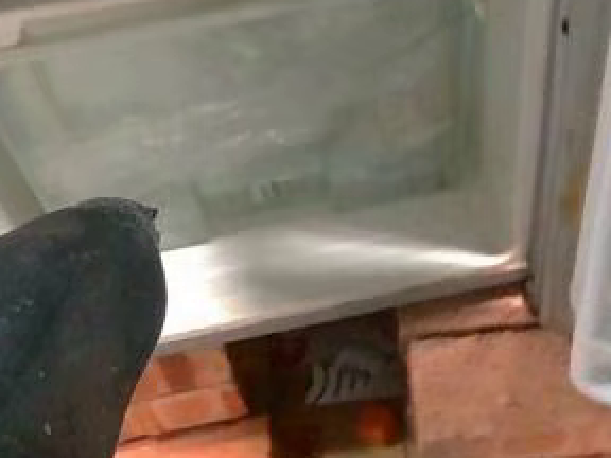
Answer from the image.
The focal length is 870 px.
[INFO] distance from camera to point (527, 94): 55.3 centimetres.
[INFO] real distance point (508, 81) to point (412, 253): 18.4 centimetres.
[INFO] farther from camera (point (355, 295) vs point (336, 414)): Point (336, 414).
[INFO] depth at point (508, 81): 59.2 centimetres.
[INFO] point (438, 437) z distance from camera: 67.2 centimetres.
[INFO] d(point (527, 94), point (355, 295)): 23.3 centimetres.
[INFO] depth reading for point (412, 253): 71.7 centimetres.
